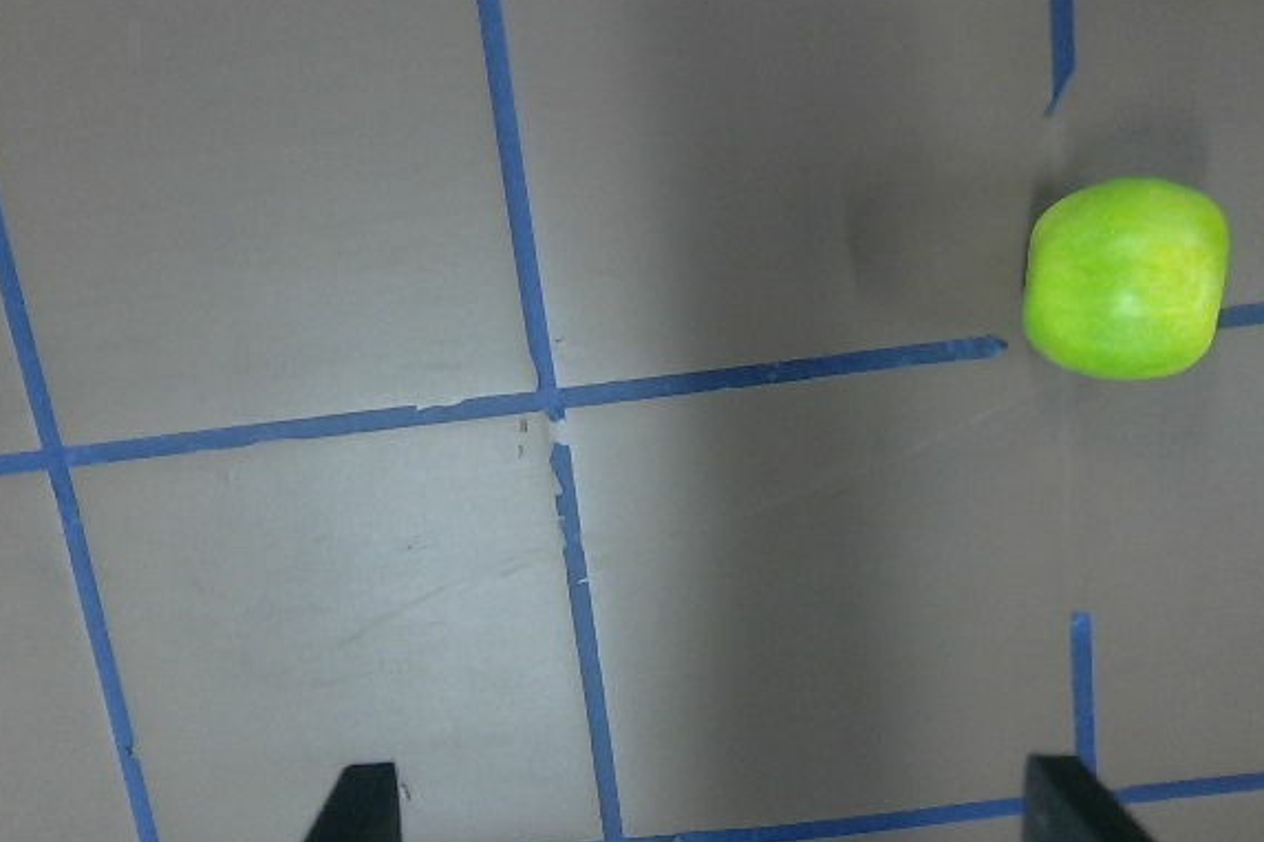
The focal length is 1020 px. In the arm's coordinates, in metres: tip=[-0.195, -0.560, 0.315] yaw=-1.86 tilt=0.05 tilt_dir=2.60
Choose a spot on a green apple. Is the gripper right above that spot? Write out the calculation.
Green apple: pixel (1128, 256)
Where the gripper would land: (666, 423)
Error right in the picture: about 0.176 m
Error up in the picture: about 0.073 m
Picture right, in the arm's axes = (cos(yaw), sin(yaw)) = (cos(-1.86), sin(-1.86)) = (-0.285, -0.958)
Picture up, in the arm's axes = (-sin(yaw), cos(yaw)) = (0.958, -0.285)
Move = error right * picture right + error up * picture up = 0.176 * (-0.285, -0.958) + 0.073 * (0.958, -0.285) = (0.020, -0.189) m
Target = tip + move = (-0.195, -0.560) + (0.020, -0.189) = (-0.175, -0.749) m
Length of the move = sqrt(0.020^2 + (-0.189)^2) = 0.190 m
Lined up (within 0.02 m)? 0.190 >= 0.02, so no
